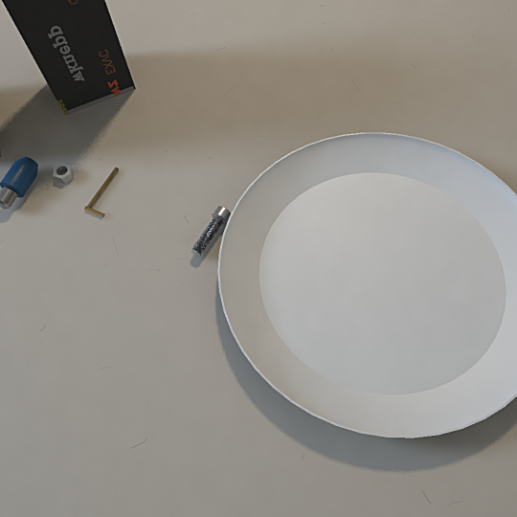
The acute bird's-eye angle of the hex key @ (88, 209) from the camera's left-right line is 64 deg.
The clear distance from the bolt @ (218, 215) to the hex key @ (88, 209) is 74 mm.
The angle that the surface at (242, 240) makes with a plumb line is 64 deg.
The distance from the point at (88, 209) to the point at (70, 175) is 34 mm.
